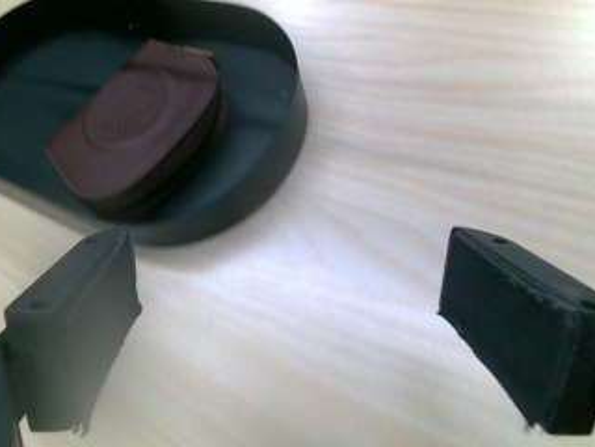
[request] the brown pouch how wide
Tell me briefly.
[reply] Something like 4.1 inches.
